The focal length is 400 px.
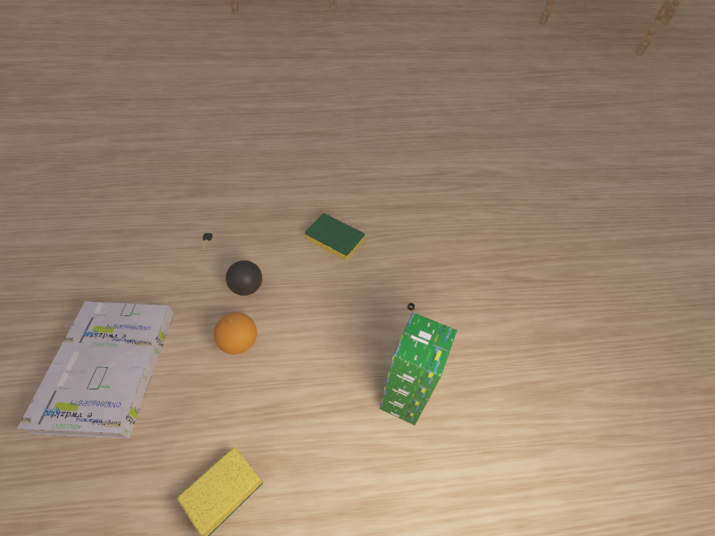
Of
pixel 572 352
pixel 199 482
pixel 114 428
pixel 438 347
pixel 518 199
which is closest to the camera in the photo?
pixel 438 347

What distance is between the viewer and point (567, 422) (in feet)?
2.098

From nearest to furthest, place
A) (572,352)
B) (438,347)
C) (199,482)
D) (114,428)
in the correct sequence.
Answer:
(438,347) → (199,482) → (114,428) → (572,352)

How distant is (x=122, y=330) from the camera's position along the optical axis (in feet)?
2.207

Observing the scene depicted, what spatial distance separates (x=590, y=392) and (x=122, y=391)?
2.487ft

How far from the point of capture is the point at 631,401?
0.665 metres

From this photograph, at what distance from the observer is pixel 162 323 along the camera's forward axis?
2.247ft

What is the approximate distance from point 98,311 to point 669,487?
955 millimetres

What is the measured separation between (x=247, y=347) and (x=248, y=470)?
188 mm

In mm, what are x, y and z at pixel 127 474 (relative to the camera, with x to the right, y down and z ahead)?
(-330, 297, 568)

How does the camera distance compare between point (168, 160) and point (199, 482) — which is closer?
point (199, 482)

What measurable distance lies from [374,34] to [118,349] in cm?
138.3

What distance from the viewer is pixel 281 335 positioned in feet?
2.336

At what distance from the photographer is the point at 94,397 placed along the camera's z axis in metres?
0.603

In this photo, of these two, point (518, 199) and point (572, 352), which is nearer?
point (572, 352)

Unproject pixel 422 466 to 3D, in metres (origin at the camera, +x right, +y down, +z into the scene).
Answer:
(0.097, 0.296, 0.591)

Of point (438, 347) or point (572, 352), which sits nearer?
point (438, 347)

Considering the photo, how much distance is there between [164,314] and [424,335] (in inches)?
18.43

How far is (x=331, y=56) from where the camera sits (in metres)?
1.361

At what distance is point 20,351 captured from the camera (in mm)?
674

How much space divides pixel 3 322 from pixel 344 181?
724 mm

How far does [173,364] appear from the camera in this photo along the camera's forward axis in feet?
2.200

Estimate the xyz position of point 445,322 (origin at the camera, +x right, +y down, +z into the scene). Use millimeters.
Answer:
(165, 101, 743)
